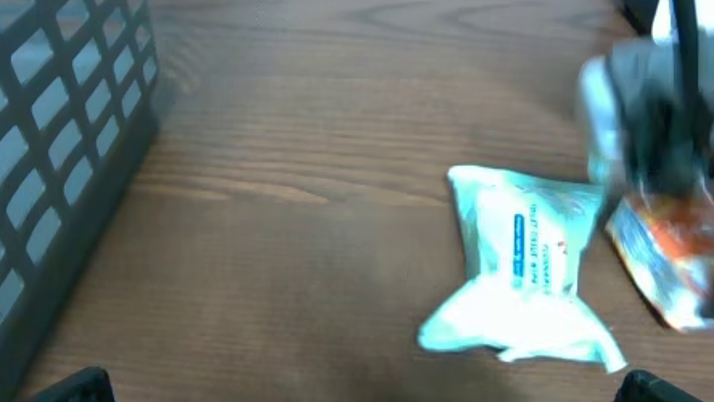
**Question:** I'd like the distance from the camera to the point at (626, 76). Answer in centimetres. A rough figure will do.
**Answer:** 18 centimetres

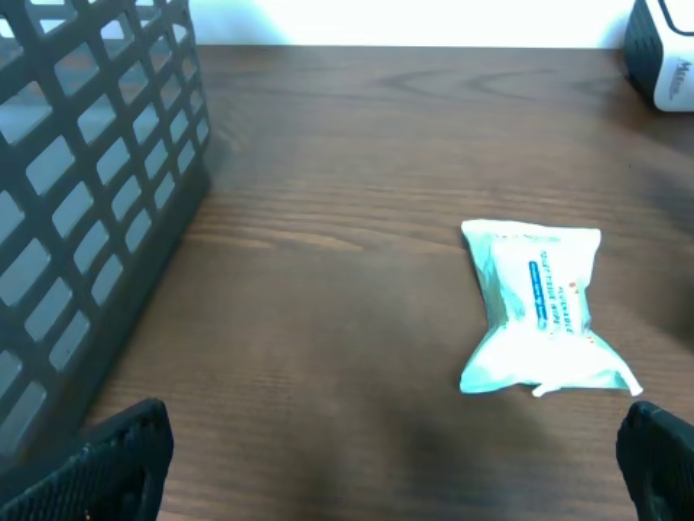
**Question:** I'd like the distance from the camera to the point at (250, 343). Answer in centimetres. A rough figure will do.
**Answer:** 27 centimetres

